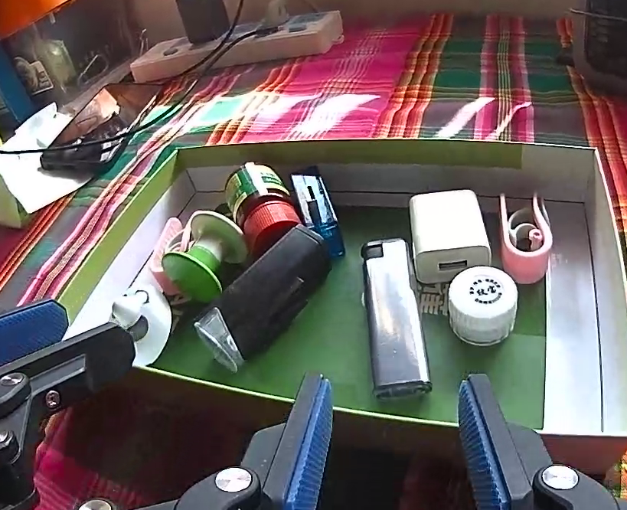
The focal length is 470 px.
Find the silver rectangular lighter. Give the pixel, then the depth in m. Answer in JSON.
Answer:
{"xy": [394, 328], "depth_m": 0.179}

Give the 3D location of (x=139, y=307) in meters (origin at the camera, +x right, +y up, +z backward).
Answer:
(-0.079, -0.023, -0.202)

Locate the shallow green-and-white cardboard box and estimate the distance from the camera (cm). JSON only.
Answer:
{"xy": [612, 294], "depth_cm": 15.0}

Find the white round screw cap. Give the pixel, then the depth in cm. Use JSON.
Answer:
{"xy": [482, 303], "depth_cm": 16.7}

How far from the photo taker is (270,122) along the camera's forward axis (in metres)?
0.349

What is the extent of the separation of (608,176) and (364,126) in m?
0.165

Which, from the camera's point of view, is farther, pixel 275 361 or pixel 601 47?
pixel 601 47

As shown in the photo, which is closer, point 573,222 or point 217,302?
point 217,302

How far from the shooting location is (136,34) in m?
0.662

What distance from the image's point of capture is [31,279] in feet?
0.956

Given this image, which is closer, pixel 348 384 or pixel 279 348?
pixel 348 384

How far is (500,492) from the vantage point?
0.225 feet

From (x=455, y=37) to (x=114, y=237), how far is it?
366 mm

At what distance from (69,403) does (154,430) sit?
0.073m

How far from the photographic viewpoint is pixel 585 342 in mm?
161

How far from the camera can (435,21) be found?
1.509 ft

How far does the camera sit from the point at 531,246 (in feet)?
0.624

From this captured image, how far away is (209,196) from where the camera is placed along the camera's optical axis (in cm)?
29.5

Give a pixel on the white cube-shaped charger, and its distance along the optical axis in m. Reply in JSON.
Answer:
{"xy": [449, 234], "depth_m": 0.193}

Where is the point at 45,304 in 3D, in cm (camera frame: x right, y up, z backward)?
(-10.8, -1.8, -16.5)

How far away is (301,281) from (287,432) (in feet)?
0.349
